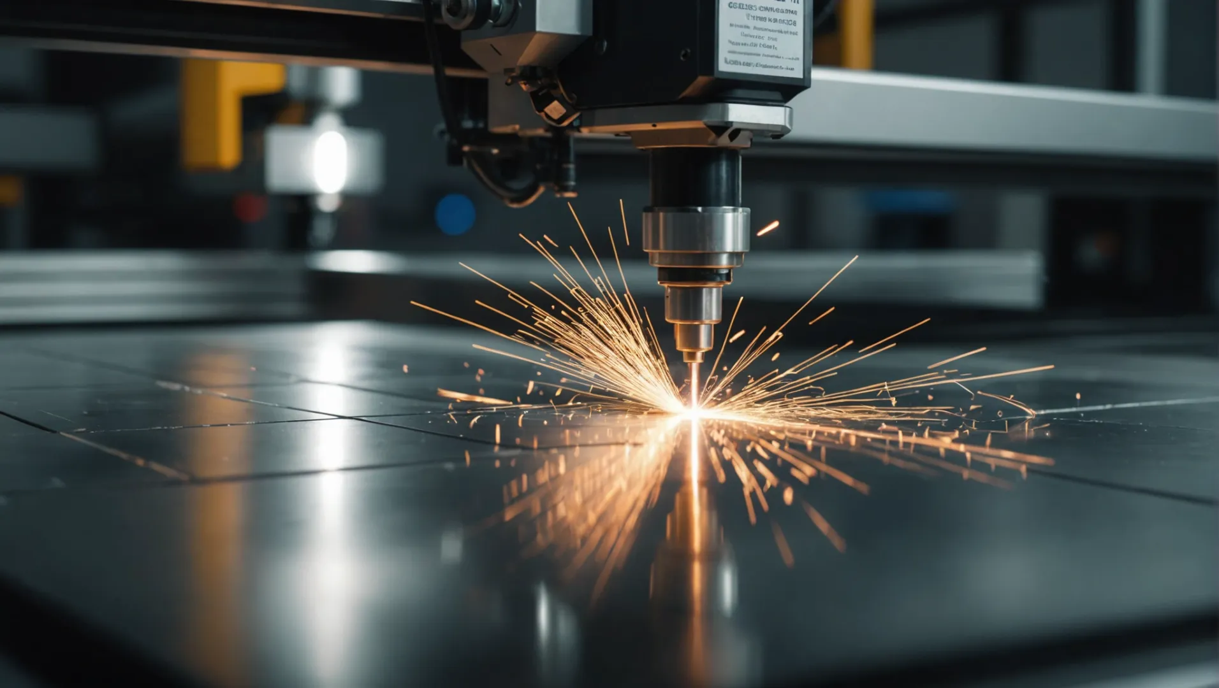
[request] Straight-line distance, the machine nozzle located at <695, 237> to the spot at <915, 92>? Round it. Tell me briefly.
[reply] They're about 18 inches apart.
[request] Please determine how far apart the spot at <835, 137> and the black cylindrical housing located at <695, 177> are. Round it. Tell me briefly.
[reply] ~14 inches
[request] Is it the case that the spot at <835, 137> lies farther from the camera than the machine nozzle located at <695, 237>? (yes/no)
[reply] yes
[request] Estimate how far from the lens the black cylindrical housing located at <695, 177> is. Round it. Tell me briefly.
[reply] About 46 inches.
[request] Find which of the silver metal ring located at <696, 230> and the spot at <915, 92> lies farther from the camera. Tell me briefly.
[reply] The spot at <915, 92>.
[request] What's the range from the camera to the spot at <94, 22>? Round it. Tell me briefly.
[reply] Close to 49 inches.
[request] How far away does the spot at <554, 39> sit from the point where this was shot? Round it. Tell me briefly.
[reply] Around 46 inches.
